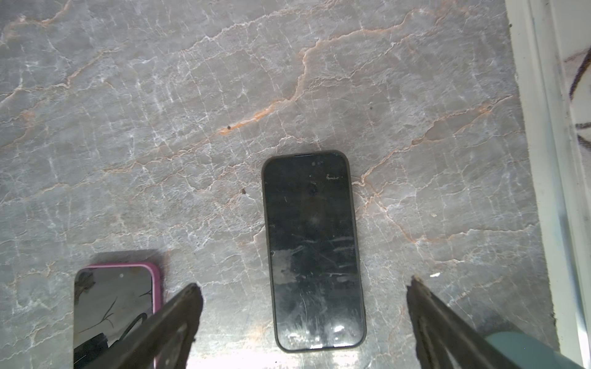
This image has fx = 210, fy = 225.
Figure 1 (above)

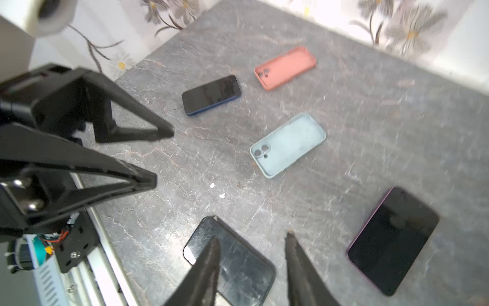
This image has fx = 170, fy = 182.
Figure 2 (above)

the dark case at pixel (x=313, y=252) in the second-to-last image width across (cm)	7.4
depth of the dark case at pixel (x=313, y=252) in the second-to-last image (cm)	17.2
